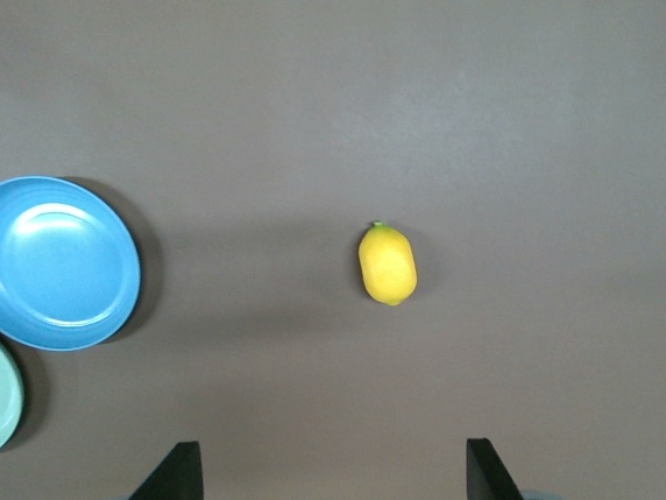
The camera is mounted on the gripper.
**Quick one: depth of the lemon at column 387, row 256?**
47.3 centimetres

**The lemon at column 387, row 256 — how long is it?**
9.2 centimetres

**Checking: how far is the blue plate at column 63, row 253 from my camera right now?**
50.9 centimetres

